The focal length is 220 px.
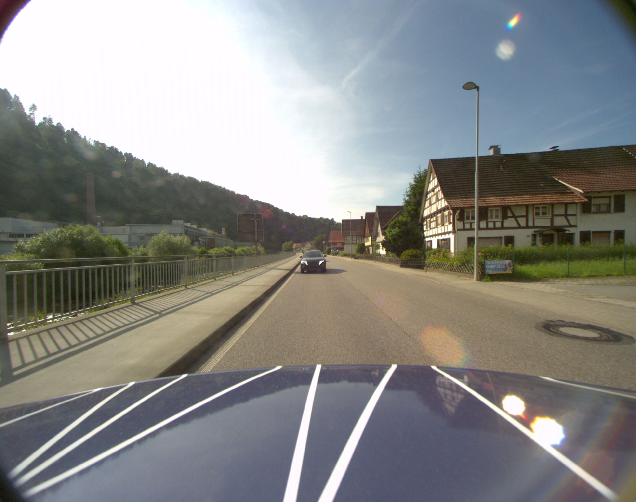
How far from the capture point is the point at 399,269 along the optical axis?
17.9 m

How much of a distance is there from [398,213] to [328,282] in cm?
2988

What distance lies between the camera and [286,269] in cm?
1803

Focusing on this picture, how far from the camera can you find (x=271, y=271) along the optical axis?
54.5 feet

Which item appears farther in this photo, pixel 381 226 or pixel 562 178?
pixel 381 226

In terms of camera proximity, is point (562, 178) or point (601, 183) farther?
point (562, 178)

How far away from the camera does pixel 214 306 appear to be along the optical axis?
246 inches

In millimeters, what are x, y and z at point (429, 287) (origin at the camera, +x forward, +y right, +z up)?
(9529, 4701, -1461)

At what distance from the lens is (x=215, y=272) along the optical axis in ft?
35.0

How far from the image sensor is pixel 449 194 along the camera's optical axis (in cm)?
1919

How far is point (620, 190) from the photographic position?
1598 centimetres

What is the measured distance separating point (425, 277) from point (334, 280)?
193 inches

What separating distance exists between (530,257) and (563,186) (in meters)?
10.7

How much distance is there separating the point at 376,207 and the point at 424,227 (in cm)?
1695

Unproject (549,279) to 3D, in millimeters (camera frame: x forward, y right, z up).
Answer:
(9051, 9337, -1058)

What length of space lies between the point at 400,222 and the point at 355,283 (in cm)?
1316

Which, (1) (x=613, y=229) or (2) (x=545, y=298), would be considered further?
(1) (x=613, y=229)

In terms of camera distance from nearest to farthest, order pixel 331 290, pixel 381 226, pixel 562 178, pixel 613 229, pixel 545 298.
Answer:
pixel 545 298 < pixel 331 290 < pixel 613 229 < pixel 562 178 < pixel 381 226

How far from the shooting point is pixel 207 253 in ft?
262

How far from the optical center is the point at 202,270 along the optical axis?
30.8 feet

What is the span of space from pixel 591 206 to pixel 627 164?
22.8ft

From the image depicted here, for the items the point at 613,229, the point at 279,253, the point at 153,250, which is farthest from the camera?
the point at 153,250

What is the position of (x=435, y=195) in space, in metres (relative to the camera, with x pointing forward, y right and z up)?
(22.37, 11.61, 5.81)
